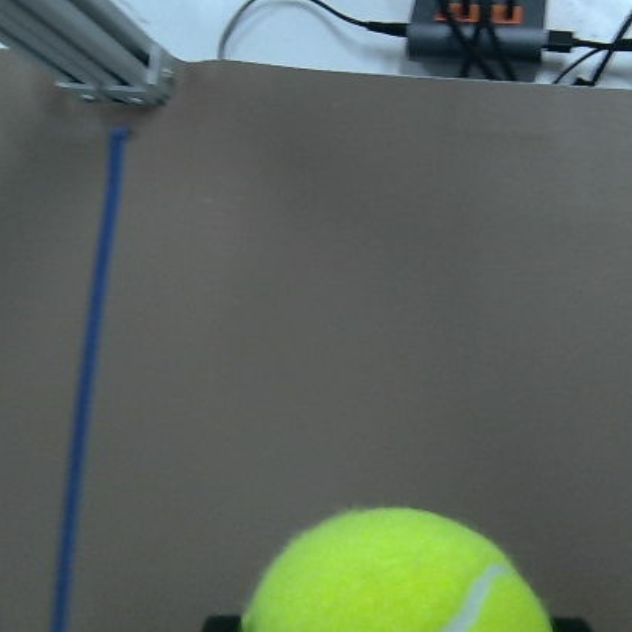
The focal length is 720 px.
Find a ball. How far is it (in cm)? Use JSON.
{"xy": [386, 568], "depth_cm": 12.9}
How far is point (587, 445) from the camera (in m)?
0.369
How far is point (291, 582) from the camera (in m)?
0.133
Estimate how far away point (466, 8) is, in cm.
46.9
